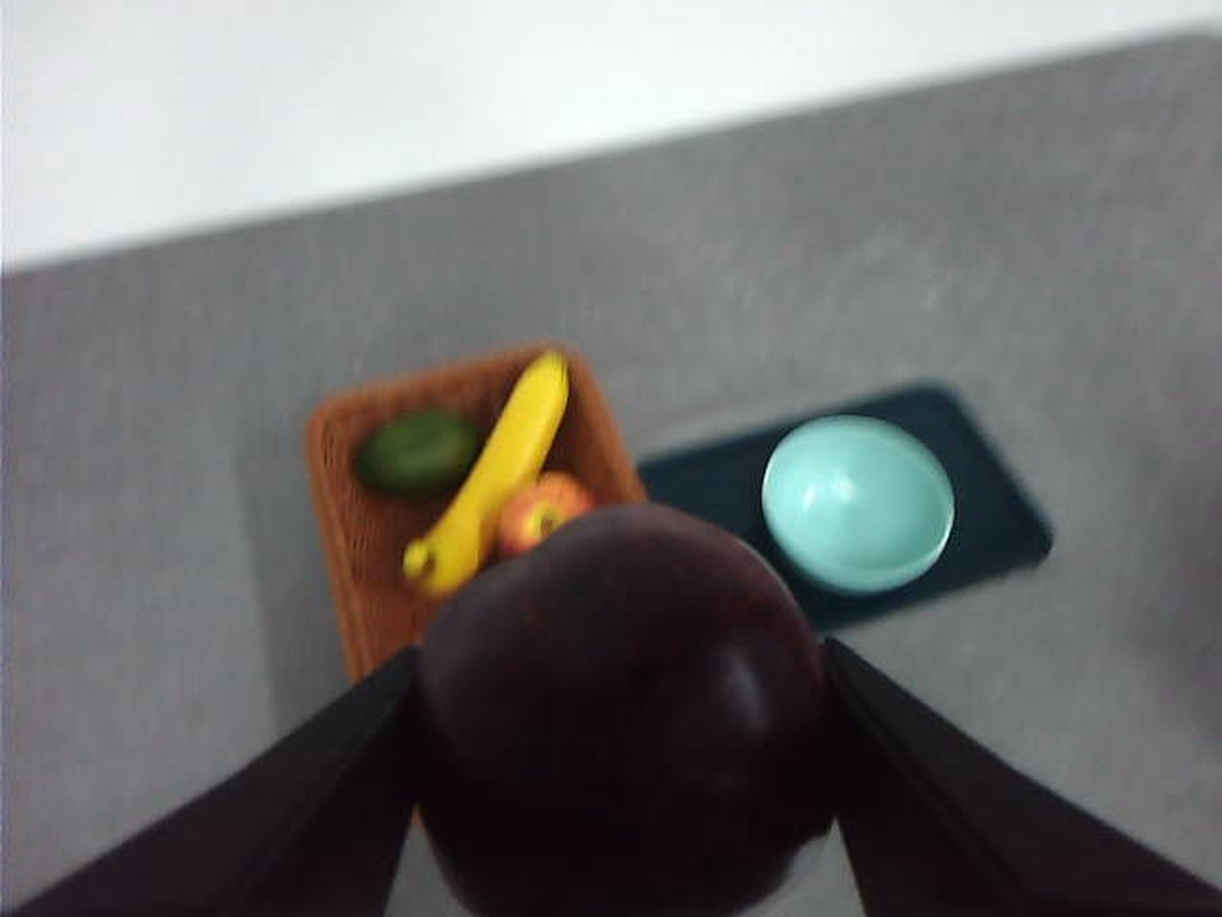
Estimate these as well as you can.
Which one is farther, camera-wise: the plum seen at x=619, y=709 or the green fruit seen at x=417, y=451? That's the green fruit.
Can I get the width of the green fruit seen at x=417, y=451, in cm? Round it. About 5 centimeters.
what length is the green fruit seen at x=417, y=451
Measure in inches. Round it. My estimate is 3 inches.
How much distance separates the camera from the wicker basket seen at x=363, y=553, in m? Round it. It's 0.55 meters away.
